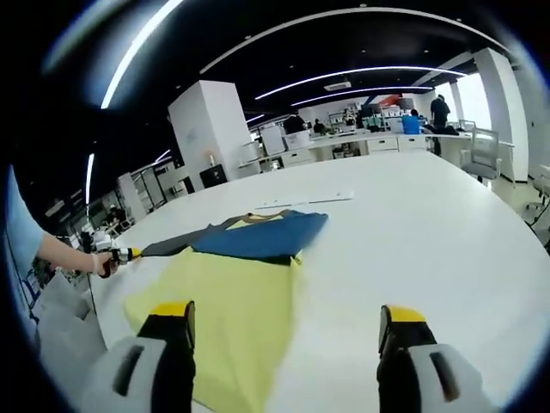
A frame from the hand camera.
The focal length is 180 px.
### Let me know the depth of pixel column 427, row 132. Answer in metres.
Estimated at 1.57 m.

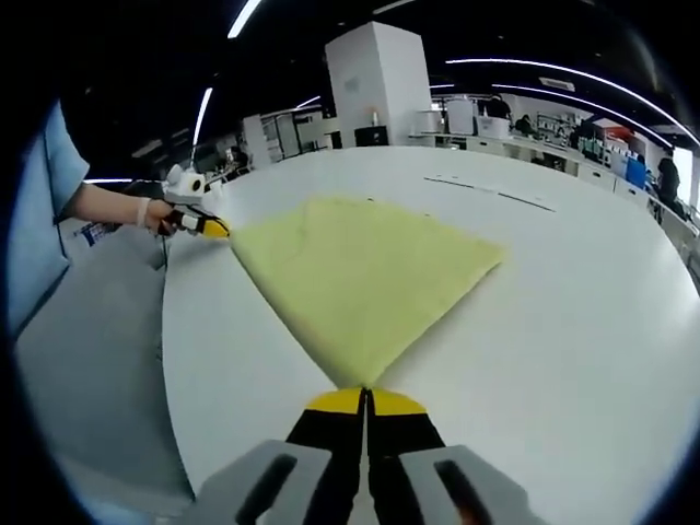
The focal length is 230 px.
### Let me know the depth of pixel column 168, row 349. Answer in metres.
Estimated at 0.16 m.

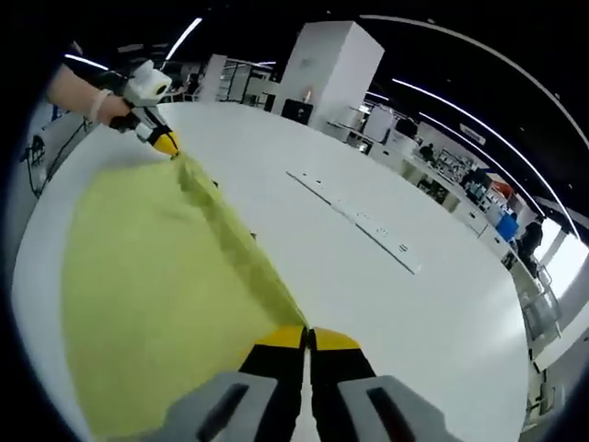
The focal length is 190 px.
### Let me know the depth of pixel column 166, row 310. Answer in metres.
Estimated at 0.10 m.

